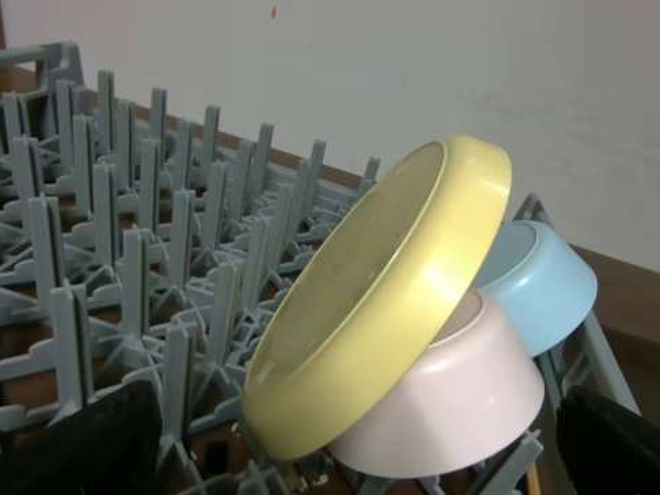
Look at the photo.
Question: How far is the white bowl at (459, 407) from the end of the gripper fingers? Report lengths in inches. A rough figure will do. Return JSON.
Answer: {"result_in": 4}

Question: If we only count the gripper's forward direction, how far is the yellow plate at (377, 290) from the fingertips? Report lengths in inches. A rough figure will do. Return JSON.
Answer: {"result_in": 2}

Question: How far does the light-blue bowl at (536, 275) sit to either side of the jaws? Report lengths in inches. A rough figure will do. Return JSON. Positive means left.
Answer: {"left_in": -4}

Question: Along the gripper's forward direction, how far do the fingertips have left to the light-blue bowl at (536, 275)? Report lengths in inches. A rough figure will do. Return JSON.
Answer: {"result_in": 6}

